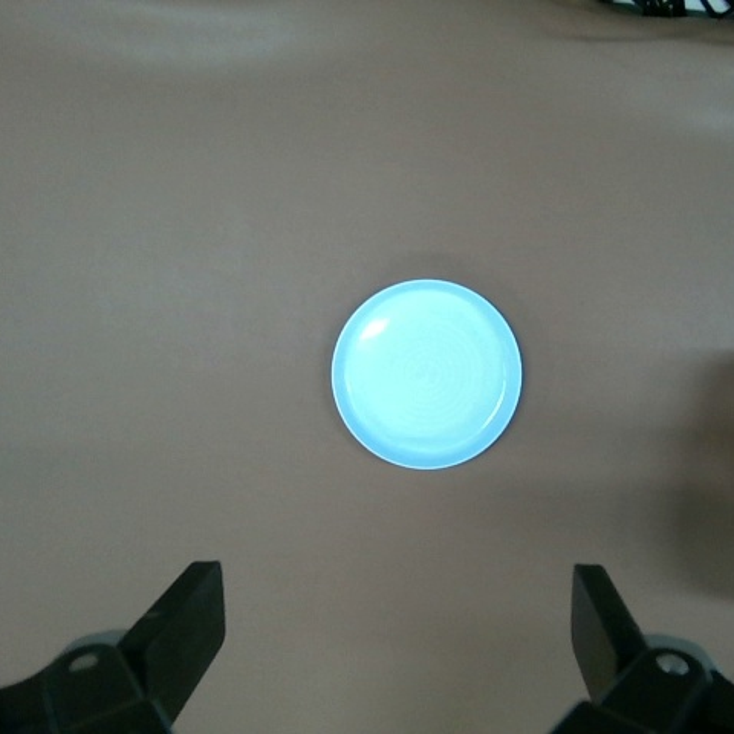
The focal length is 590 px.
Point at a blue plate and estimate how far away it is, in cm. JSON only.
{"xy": [427, 360], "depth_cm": 59.4}
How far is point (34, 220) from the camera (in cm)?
58.9
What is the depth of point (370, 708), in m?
0.610
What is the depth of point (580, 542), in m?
0.606
